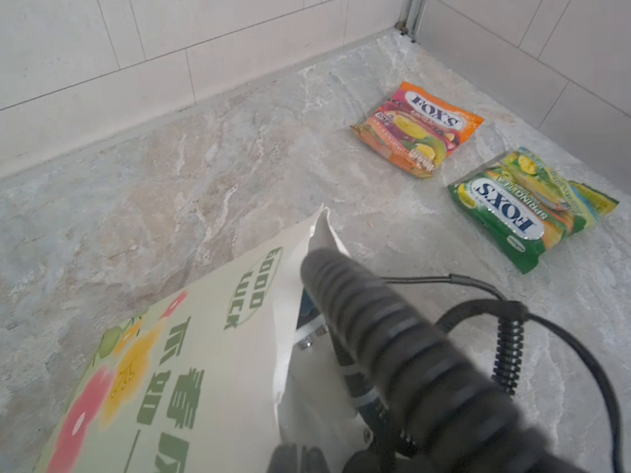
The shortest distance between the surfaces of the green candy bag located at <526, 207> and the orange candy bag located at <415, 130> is 3 centimetres.
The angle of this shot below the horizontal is 54°.
